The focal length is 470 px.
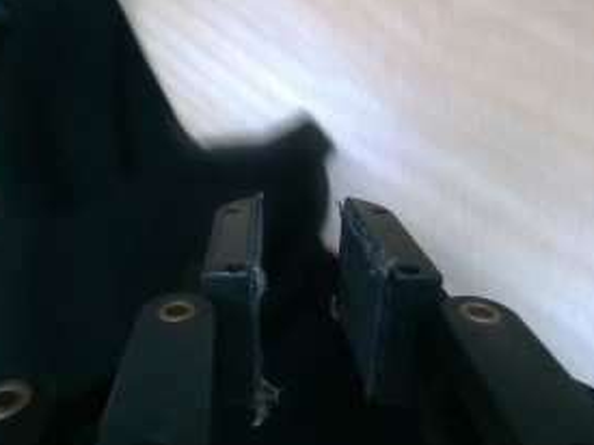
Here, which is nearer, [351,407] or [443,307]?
[443,307]

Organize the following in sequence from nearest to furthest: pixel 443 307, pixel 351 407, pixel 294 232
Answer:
pixel 443 307 < pixel 351 407 < pixel 294 232

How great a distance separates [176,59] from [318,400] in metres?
0.13

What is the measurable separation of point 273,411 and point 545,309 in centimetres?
8.7

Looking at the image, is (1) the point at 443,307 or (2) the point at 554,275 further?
(2) the point at 554,275

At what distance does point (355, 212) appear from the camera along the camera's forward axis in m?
0.10

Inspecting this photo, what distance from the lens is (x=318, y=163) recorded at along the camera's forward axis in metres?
0.16

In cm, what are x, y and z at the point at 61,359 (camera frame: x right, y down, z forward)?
(-6.9, 4.0, 13.2)

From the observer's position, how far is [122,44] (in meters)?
0.17

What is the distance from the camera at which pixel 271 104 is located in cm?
16.7

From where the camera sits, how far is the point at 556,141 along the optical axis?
16.2 cm

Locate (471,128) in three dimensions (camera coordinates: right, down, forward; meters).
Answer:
(0.059, -0.032, 0.164)

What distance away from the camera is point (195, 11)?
6.98 inches

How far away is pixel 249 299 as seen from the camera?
0.08 m

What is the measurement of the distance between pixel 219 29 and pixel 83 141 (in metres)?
0.07

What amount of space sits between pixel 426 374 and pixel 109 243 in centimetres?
10.7

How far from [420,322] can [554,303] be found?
91 mm

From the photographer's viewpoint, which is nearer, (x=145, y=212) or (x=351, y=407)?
(x=351, y=407)

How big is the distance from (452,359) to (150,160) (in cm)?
12.3

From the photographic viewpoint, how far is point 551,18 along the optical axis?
17.5cm

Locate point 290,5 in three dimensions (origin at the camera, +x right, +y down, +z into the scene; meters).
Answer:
(-0.003, -0.083, 0.178)

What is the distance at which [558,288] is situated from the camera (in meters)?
0.15

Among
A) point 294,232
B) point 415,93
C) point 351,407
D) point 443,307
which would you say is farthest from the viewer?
point 415,93
